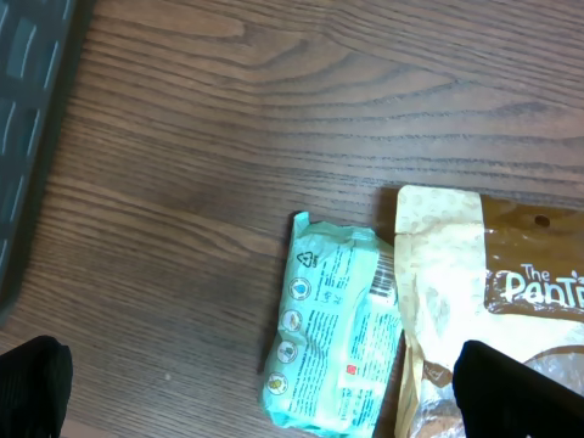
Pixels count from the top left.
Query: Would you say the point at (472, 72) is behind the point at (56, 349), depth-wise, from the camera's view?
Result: Yes.
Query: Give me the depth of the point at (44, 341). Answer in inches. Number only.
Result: 3.4
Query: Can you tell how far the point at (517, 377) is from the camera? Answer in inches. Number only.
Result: 3.1
